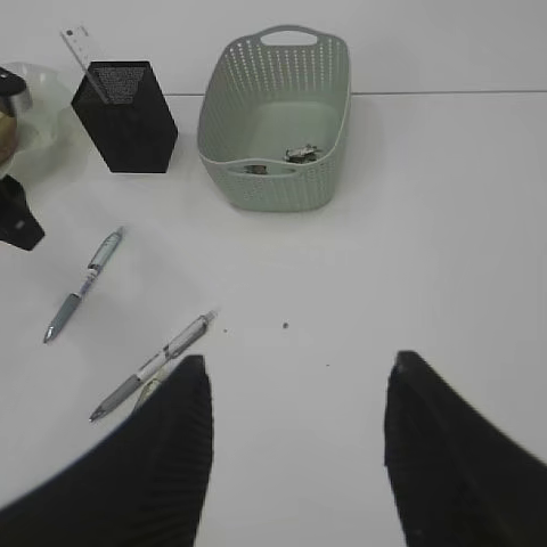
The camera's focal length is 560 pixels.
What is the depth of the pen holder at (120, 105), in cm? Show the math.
Physical span ≈ 9.6 cm
Edge pixels: (89, 134), (166, 101)
Apparent span = √((166 - 89)² + (134 - 101)²) = 84 px
Depth = focal length · physical span / apparent span = 560 · 9.6 / 84 = 64.0 cm
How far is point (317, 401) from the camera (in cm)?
50.4
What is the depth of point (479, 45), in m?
0.743
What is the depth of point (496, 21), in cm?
76.7
